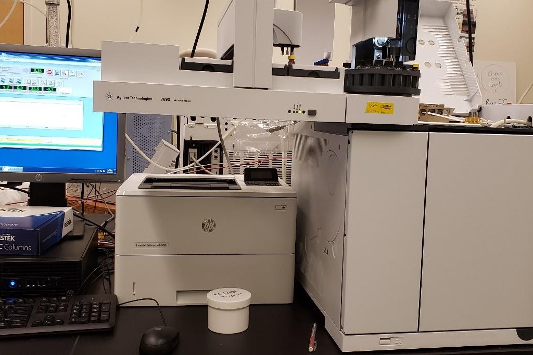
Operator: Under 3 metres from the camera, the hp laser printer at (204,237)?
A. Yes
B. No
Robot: A
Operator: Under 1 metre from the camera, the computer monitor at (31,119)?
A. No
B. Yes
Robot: A
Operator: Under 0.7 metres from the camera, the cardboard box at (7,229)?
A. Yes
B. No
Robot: B
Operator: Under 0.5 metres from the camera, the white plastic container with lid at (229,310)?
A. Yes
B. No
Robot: B
